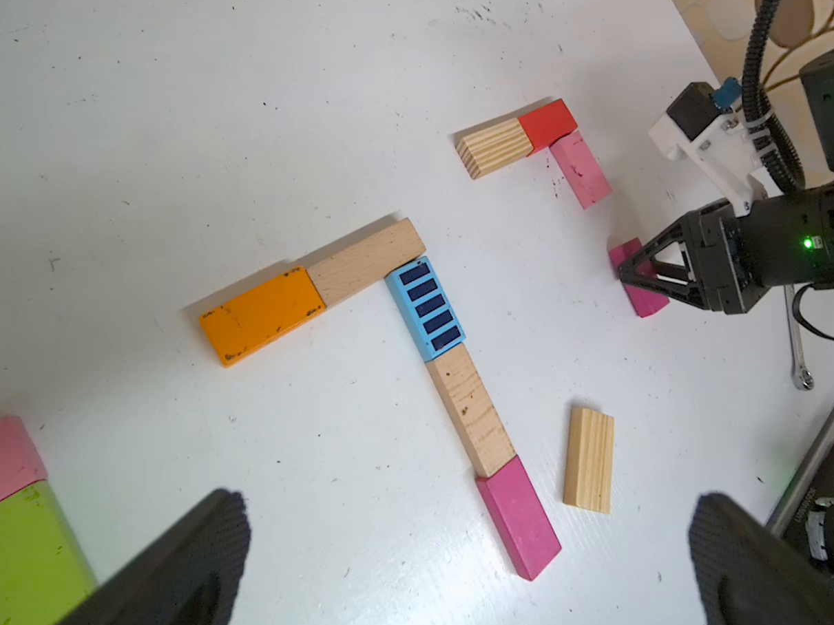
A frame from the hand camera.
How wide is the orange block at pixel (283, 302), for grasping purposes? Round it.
3 centimeters
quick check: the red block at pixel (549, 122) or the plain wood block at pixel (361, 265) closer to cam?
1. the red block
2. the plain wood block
2.
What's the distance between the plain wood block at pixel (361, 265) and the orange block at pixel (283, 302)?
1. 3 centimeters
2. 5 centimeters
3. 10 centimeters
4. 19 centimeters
2.
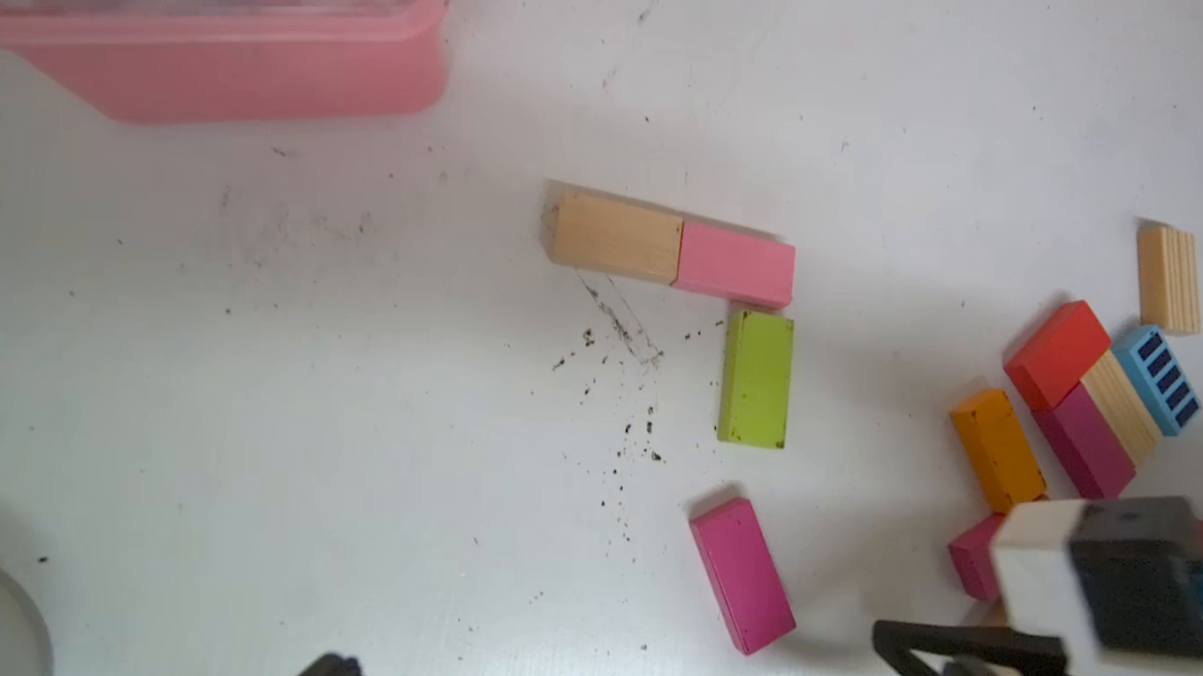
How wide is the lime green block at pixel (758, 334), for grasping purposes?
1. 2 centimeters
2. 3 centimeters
2.
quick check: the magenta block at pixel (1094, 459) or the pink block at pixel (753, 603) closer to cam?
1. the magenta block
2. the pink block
2.
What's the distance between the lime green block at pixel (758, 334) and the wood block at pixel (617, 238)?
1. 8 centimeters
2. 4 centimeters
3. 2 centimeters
1.
